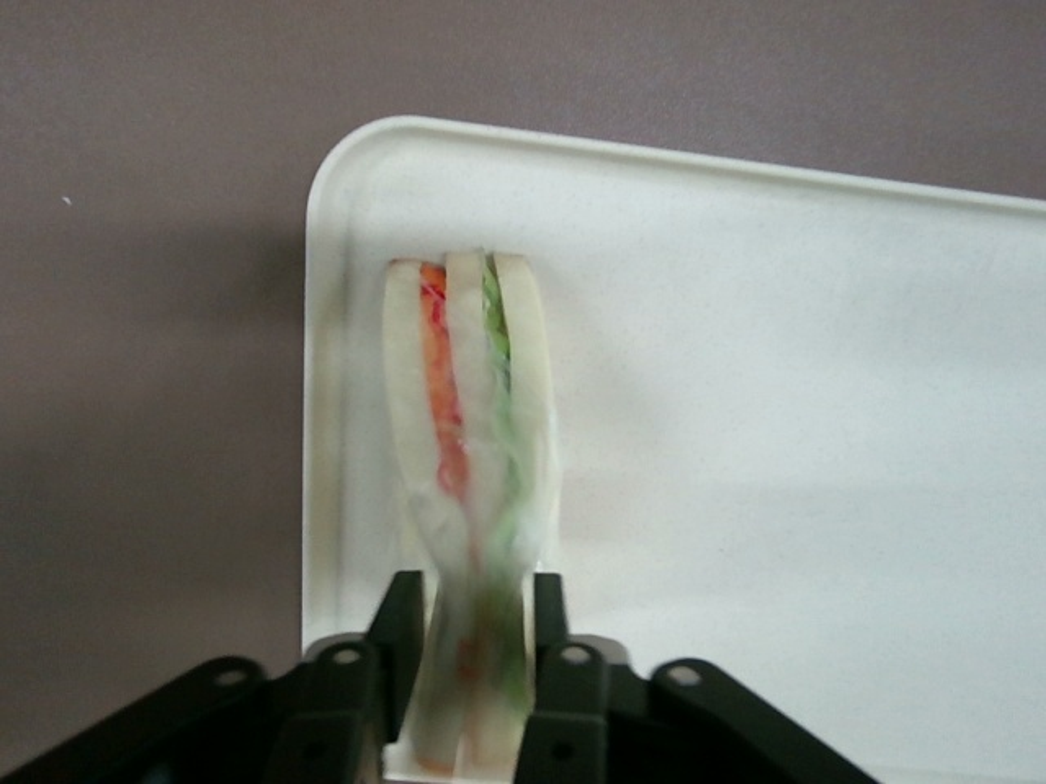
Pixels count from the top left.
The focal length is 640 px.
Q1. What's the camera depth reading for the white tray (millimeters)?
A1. roughly 235 millimeters

